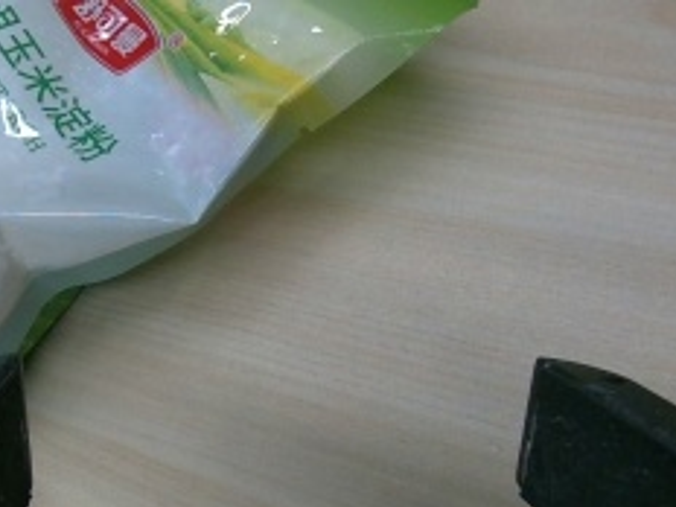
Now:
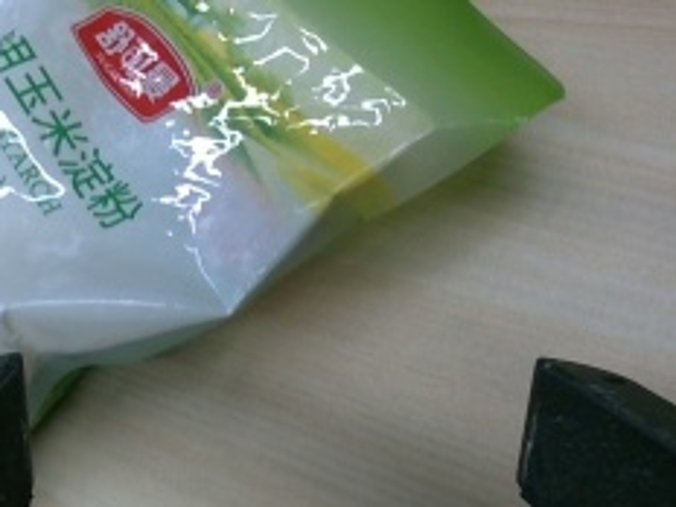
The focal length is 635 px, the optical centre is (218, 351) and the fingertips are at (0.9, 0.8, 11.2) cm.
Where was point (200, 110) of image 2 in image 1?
[165, 59]
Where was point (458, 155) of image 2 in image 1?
[386, 64]
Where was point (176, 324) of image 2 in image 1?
[151, 235]
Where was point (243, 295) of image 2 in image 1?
[207, 203]
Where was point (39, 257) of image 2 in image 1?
[26, 183]
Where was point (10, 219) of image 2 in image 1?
out of view
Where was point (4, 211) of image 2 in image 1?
out of view
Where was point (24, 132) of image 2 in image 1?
[11, 83]
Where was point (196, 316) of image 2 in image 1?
[168, 225]
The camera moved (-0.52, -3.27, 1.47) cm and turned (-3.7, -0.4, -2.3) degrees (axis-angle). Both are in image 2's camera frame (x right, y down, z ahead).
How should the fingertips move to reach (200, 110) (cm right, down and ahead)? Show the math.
In image 1: (165, 59)
Lens distortion: small
Without the rotation = (165, 59) rotated by (3.7, 0.4, 2.3) degrees = (181, 6)
Parallax in y = 6 − 110 = -104 px
Pixels from centre = 6 − 351 = -345 px
Depth = (focal length × move down − pixels from centre × move ahead) / parallax = (635 × (-3.27) − (-345) × 1.47) / (-104) = (-2076.45 − (-507.15)) / (-104) = -1569.3 / (-104) = 15.1 cm
Right of the camera = (x − centre x) × depth / focal length = (200 − 218) × 15.1 / 635 = -0.4 cm
Down from the camera = (y − centre y) × depth / focal length = (110 − 351) × 15.1 / 635 = -5.7 cm
From the fingertips = (right, down, depth) − fingertips = (-0.4, -5.7, 15.1) − (0.9, 0.8, 11.2) = (-1.3, -6.5, 3.9) cm
Between the fingers? no
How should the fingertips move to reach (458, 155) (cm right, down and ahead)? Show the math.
In image 1: (386, 64)
Lens distortion: small
Without the rotation = (386, 64) rotated by (3.7, 0.4, 2.3) degrees = (409, 20)
Parallax in y = 20 − 155 = -135 px
Pixels from centre = 20 − 351 = -331 px
Depth = (focal length × move down − pixels from centre × move ahead) / parallax = (635 × (-3.27) − (-331) × 1.47) / (-135) = (-2076.45 − (-486.57)) / (-135) = -1589.88 / (-135) = 11.8 cm
Right of the camera = (x − centre x) × depth / focal length = (458 − 218) × 11.8 / 635 = 4.5 cm
Down from the camera = (y − centre y) × depth / focal length = (155 − 351) × 11.8 / 635 = -3.6 cm
From the fingertips = (right, down, depth) − fingertips = (4.5, -3.6, 11.8) − (0.9, 0.8, 11.2) = (3.6, -4.4, 0.6) cm
Between the fingers? no
